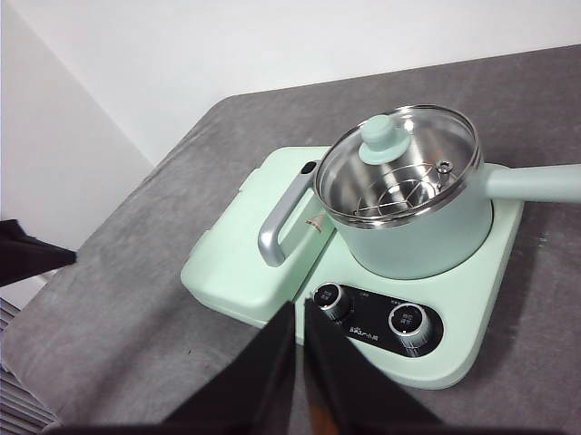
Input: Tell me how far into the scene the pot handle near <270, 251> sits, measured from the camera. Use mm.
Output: 435 mm
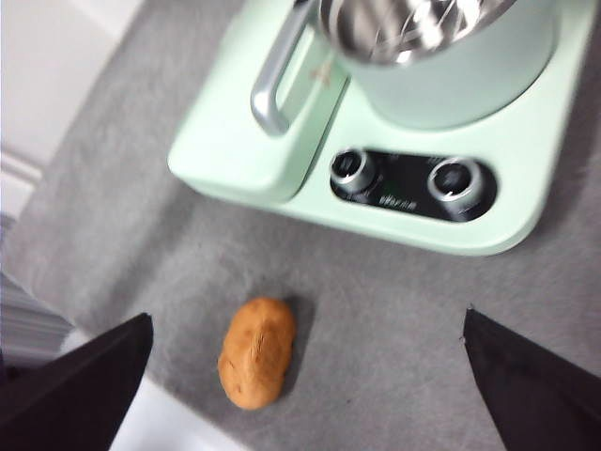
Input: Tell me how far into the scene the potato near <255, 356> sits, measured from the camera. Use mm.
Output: 345 mm
